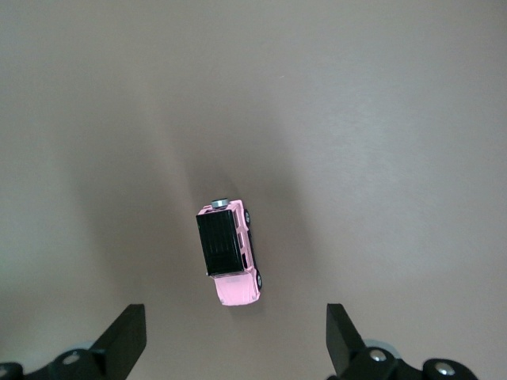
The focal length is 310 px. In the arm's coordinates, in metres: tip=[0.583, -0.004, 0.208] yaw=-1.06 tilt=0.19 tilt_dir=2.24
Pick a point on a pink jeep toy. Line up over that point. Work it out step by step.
Pink jeep toy: at (224, 219)
Spot straight below the gripper: (281, 222)
Gap right in the picture ≈ -0.057 m
Gap up in the picture ≈ 0.013 m
Picture right, in the arm's axes = (cos(yaw), sin(yaw)) = (cos(-1.06), sin(-1.06)) = (0.489, -0.872)
Picture up, in the arm's axes = (-sin(yaw), cos(yaw)) = (0.872, 0.489)
Move = gap right * picture right + gap up * picture up = -0.057 * (0.489, -0.872) + 0.013 * (0.872, 0.489) = (-0.017, 0.056) m
Target = tip + move = (0.583, -0.004) + (-0.017, 0.056) = (0.566, 0.052) m
Distance to move = sqrt((-0.017)^2 + 0.056^2) = 0.059 m
Lined up already (within 0.02 m)? 0.059 >= 0.02, so no
